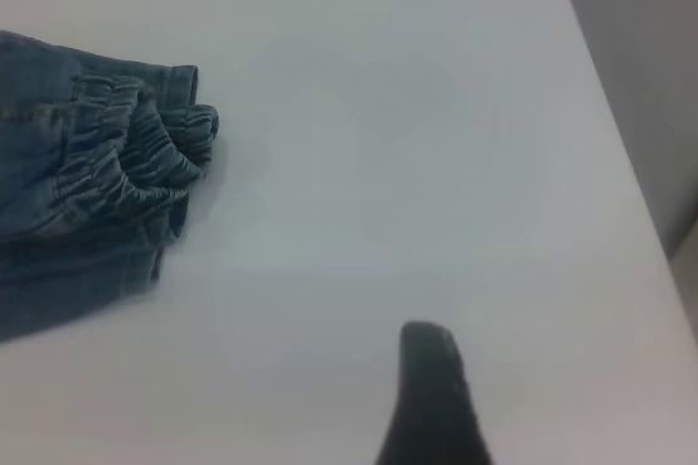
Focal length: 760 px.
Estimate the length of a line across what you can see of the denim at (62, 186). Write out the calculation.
True span: about 18.6 cm
Edges: (62, 48), (62, 319)
Span in the image = 319 - 48 = 271 px
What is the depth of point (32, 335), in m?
0.470
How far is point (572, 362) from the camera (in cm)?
46.6
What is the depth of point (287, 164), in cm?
56.1
